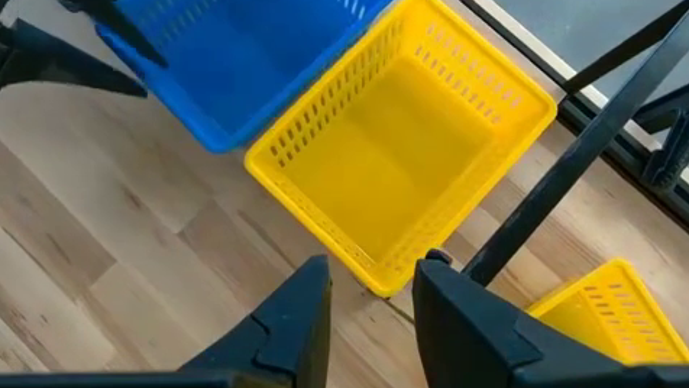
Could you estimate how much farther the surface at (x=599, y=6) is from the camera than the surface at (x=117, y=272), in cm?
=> Roughly 87.7cm farther from the camera.
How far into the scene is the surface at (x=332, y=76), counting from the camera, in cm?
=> About 27.8cm.
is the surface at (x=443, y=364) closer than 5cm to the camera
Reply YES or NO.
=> NO
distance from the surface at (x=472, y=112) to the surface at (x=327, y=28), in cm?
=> roughly 13.4cm
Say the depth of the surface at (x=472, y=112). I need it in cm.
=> 33.7cm, roughly.
